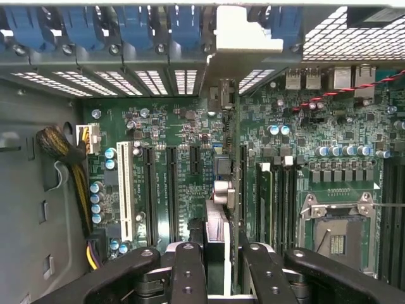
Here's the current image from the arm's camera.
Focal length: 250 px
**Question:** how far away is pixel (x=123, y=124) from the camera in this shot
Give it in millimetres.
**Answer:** 218 millimetres

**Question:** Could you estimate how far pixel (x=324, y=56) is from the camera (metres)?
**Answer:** 0.178 metres

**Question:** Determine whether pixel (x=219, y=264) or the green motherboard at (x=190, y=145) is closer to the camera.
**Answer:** pixel (x=219, y=264)

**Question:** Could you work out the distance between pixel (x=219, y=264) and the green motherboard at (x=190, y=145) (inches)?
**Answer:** 4.7 inches

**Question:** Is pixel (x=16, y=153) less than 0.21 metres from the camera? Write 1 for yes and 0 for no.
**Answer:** 1

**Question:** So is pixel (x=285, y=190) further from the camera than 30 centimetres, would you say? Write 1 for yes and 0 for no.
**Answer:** 0

